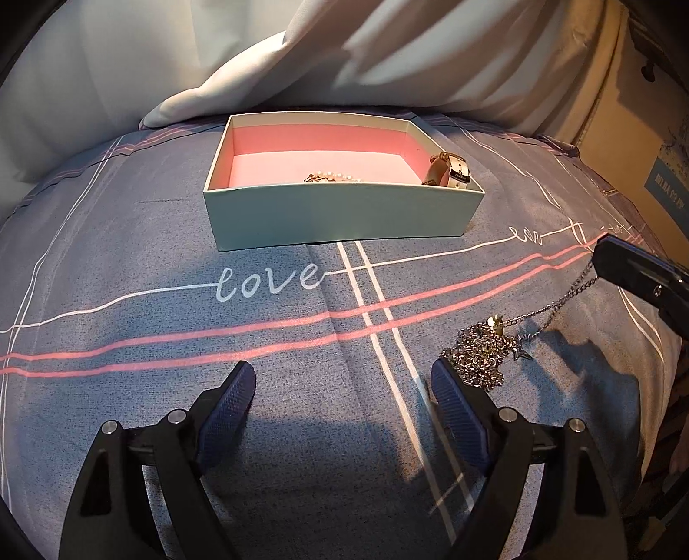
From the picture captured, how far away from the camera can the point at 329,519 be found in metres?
0.075

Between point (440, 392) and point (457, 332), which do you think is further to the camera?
point (457, 332)

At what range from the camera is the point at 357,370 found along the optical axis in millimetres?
128

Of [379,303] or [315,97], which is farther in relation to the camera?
[315,97]

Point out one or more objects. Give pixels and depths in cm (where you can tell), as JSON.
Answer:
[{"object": "pale green box", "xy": [339, 213], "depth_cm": 16.7}, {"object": "chain necklace", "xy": [485, 352]}, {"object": "cardboard box", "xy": [639, 120]}, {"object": "grey-blue bedsheet", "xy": [170, 346], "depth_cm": 11.4}]

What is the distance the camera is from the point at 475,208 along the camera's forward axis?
189 mm

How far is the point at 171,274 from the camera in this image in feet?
0.467

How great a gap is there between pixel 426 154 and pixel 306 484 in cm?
28.5

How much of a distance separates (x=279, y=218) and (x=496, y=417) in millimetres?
151

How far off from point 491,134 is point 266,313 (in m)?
0.553

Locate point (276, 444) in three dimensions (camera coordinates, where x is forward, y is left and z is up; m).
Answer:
(0.096, 0.029, -0.070)

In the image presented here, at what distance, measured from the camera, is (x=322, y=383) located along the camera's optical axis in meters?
0.119

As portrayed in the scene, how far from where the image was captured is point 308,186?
145mm

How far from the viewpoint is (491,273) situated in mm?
183

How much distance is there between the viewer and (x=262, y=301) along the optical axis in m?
0.143

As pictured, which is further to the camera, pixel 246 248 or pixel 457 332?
pixel 246 248

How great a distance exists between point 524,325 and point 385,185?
0.133 meters

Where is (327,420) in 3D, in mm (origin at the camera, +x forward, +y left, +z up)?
(107, 7, -62)
